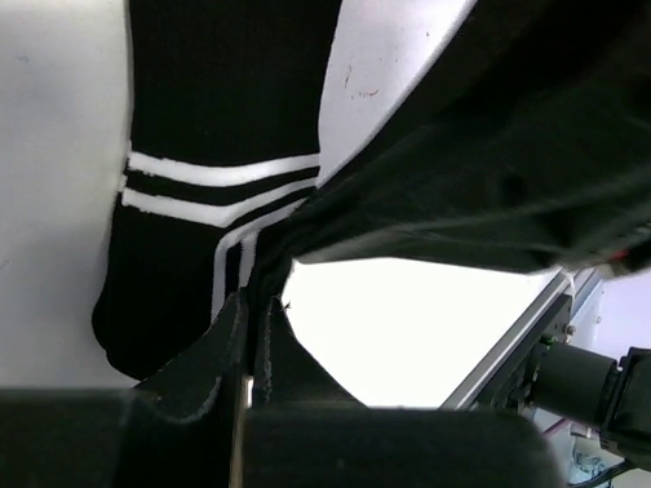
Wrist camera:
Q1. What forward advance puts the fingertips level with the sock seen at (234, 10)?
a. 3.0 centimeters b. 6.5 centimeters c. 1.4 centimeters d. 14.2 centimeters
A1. b

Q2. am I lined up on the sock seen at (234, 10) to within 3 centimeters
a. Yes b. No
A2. b

